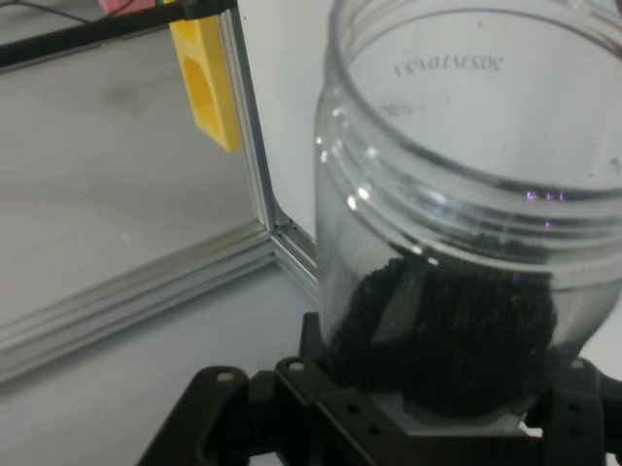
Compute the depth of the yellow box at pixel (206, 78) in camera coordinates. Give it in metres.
0.873 metres
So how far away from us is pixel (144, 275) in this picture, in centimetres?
91.7 centimetres
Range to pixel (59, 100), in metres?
1.693 metres
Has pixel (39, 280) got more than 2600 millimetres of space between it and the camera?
no
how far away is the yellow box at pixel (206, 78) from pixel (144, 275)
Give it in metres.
0.317 metres
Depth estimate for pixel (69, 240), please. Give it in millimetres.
1128 millimetres
